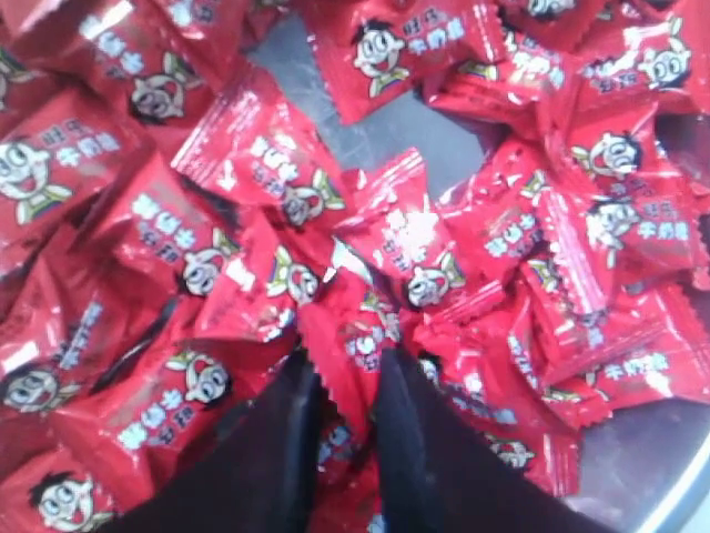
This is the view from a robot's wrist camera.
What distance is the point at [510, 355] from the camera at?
5.0 inches
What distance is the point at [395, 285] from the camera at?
5.1 inches
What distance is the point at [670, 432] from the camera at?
5.3 inches
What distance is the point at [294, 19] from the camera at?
5.1 inches
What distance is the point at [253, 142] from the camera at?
4.7 inches
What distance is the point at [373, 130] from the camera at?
5.5 inches
